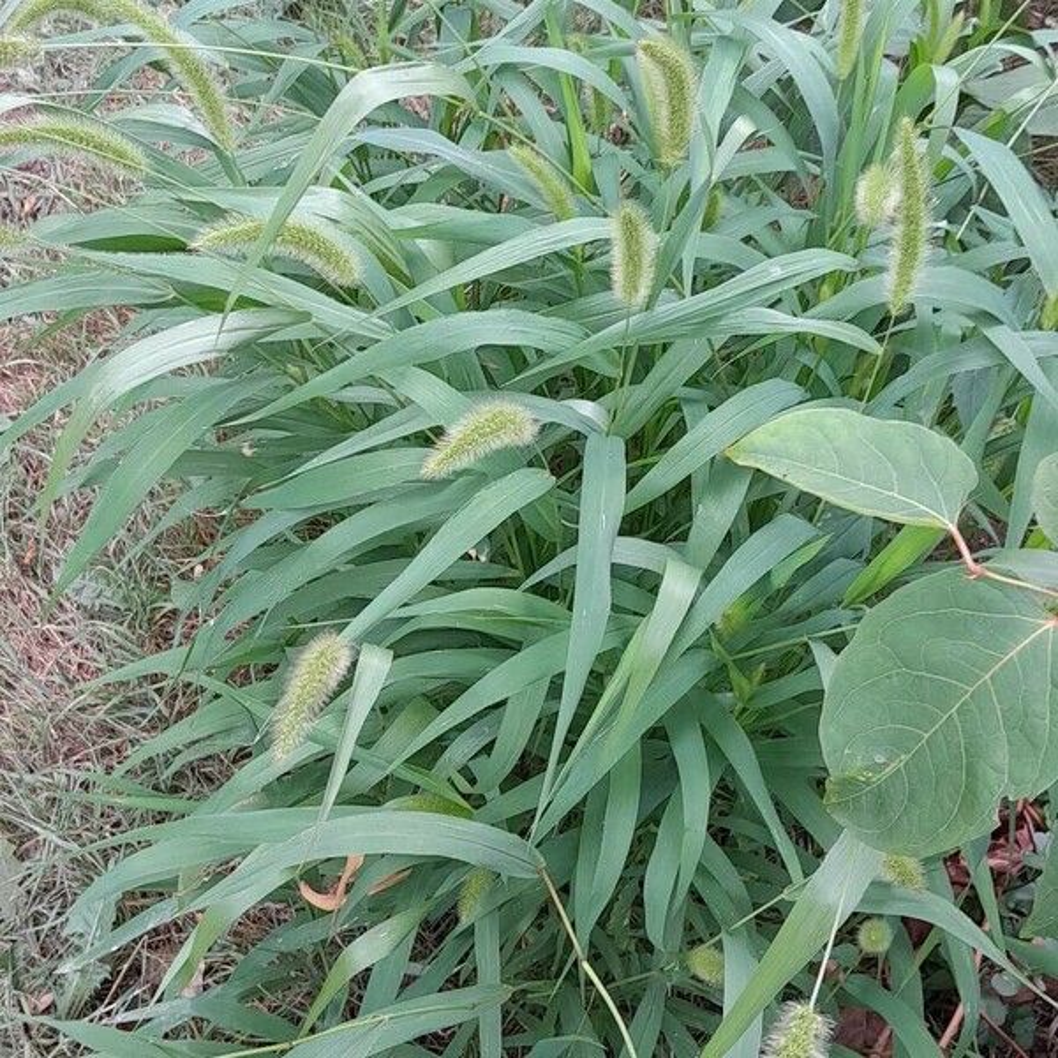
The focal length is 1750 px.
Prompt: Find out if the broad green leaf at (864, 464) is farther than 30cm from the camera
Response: yes

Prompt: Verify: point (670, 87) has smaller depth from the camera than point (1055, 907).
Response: no

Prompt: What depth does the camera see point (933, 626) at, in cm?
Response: 64.3cm

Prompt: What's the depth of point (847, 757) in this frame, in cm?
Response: 66.0cm

